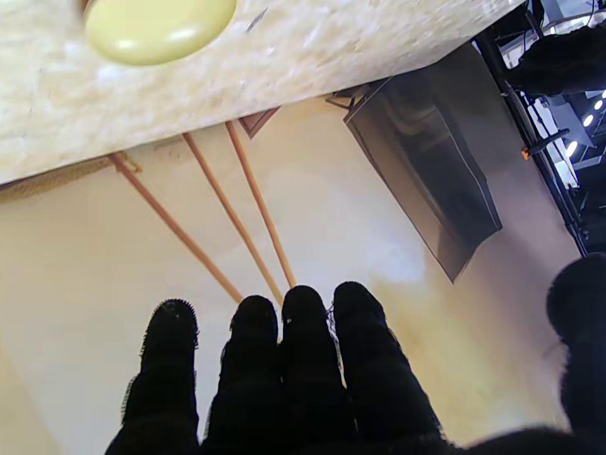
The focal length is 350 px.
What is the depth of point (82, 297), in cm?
38.0
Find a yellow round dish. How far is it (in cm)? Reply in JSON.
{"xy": [157, 25], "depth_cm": 22.8}
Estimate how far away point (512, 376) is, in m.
0.67
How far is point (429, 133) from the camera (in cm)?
81.0
